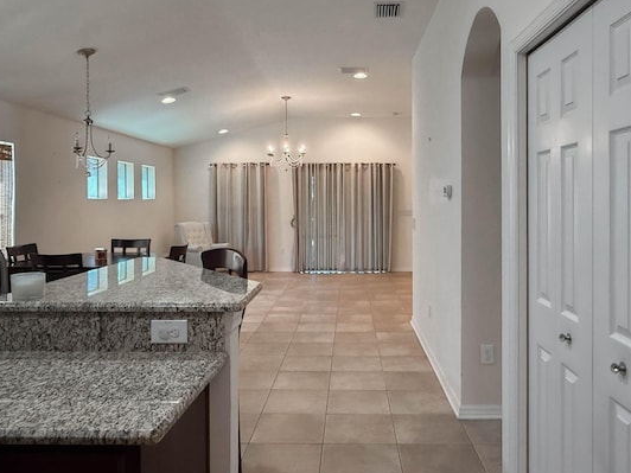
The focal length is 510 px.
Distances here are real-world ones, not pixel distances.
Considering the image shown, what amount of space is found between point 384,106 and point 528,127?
6.86m

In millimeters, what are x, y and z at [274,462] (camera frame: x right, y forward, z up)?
(-215, 2678, -1189)

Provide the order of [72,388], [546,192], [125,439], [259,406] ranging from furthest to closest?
1. [259,406]
2. [546,192]
3. [72,388]
4. [125,439]

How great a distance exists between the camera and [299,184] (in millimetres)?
10232

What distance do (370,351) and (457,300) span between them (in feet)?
5.24

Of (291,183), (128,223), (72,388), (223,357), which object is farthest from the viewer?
(291,183)

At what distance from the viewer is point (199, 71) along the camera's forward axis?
596 cm

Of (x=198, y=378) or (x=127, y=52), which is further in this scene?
(x=127, y=52)

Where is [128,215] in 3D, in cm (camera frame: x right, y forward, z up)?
(-322, 873, 37)

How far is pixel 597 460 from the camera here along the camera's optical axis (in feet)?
5.14

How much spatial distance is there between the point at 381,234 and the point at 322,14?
621 centimetres

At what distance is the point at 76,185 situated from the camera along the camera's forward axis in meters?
7.03

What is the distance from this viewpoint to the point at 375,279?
365 inches

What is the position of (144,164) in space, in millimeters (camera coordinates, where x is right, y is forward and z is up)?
(-3205, 9464, 1353)

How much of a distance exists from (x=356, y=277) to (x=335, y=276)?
426mm

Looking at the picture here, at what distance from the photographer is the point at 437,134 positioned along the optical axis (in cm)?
405

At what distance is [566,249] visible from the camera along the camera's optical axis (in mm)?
1758

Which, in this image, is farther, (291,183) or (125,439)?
(291,183)

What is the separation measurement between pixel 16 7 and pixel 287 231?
23.5ft

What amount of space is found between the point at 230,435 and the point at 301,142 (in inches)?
352

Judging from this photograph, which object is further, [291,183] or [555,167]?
[291,183]

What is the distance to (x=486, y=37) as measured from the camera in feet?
9.29

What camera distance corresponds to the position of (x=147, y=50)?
499 cm
